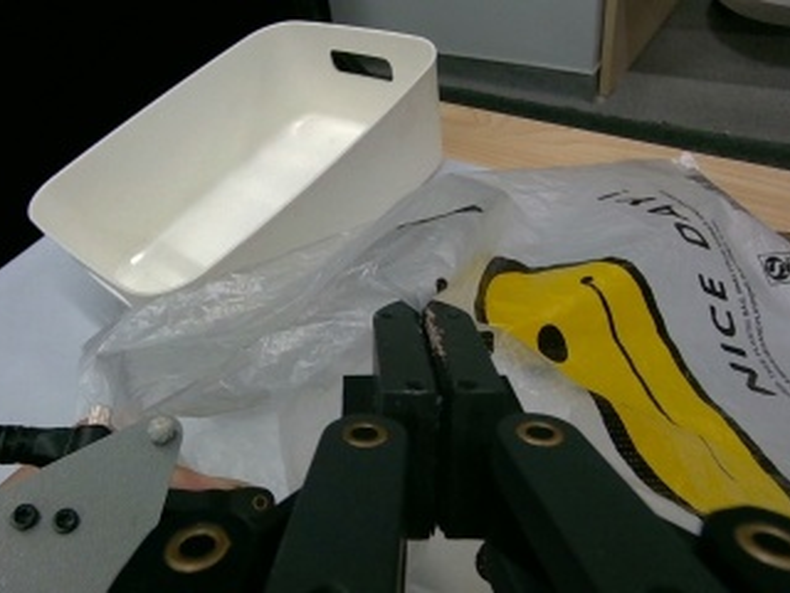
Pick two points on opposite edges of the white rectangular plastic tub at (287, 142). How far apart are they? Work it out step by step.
Actual span ≈ 29.4 cm
Edges: (39, 227), (435, 80)
Span in pixels = √((435 − 39)² + (227 − 80)²) = 422 px
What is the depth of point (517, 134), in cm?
46.8
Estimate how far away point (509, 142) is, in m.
0.463
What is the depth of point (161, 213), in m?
0.470
